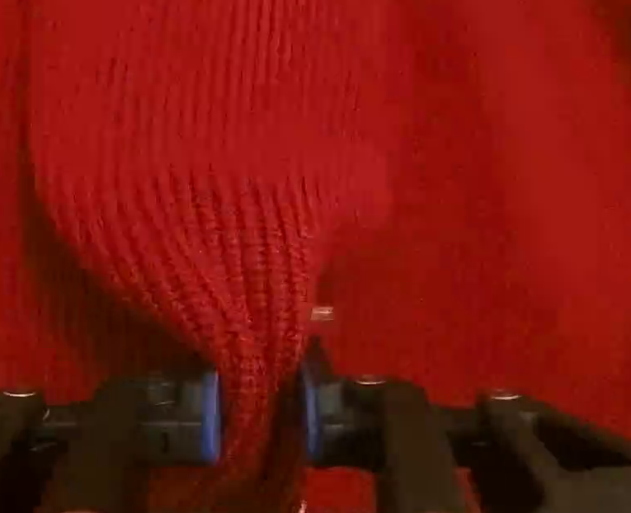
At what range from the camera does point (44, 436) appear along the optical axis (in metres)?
0.09

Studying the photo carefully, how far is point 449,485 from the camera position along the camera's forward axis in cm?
7.4

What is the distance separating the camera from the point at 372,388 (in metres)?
0.11

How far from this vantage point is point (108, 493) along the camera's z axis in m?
0.07

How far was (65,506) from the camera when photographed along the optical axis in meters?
0.06

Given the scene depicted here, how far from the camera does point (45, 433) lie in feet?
0.29

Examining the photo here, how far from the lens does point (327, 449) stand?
0.10 meters

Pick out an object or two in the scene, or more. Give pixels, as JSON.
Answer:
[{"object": "red knit", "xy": [247, 20]}]

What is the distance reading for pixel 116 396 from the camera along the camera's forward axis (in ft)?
0.31
